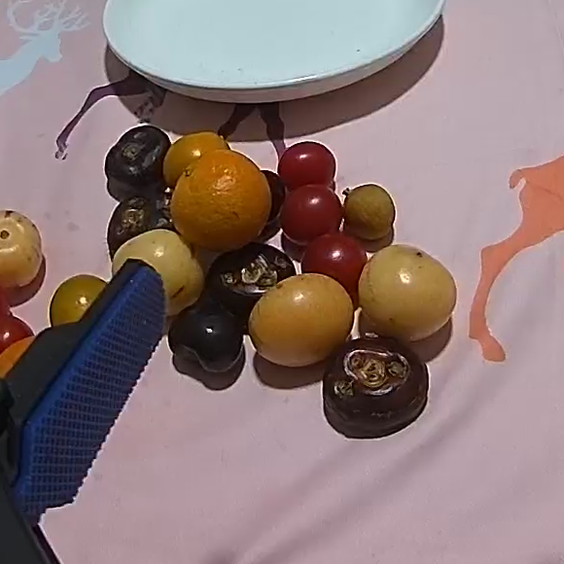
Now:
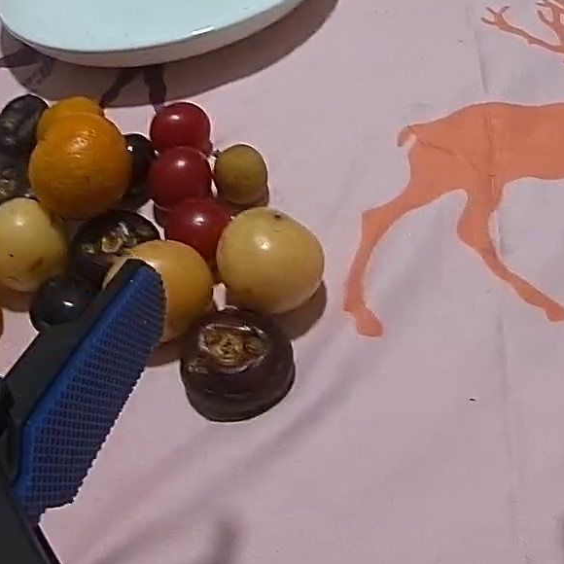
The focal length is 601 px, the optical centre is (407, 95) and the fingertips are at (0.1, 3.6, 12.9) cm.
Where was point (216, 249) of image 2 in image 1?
[358, 282]
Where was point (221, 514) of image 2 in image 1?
[363, 522]
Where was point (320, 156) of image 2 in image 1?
[438, 195]
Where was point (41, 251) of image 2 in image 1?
[182, 280]
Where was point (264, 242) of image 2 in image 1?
[406, 277]
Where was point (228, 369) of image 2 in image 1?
[373, 391]
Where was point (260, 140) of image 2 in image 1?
[384, 180]
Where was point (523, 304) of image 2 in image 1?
out of view
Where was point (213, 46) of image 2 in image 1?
[329, 87]
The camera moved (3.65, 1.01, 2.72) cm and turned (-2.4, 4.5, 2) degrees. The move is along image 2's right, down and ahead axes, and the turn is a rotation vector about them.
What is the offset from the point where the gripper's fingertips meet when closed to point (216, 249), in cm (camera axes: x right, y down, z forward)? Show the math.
In image 1: (358, 282)
Lens distortion: too large to triangulate
Depth ≈ 22.6 cm
Right of the camera ≈ -7.6 cm
Down from the camera ≈ 6.1 cm
Offset = (right, down, depth) − fingertips = (-7.6, 6.1, 22.6) − (0.1, 3.6, 12.9) = (-7.7, 2.5, 9.7) cm
Between the fingers? no
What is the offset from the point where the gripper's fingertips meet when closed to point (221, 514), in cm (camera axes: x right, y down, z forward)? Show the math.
In image 1: (363, 522)
Lens distortion: too large to triangulate
Depth ≈ 15.7 cm
Right of the camera ≈ -6.2 cm
Down from the camera ≈ 14.0 cm
Offset = (right, down, depth) − fingertips = (-6.2, 14.0, 15.7) − (0.1, 3.6, 12.9) = (-6.3, 10.4, 2.8) cm
Between the fingers? no
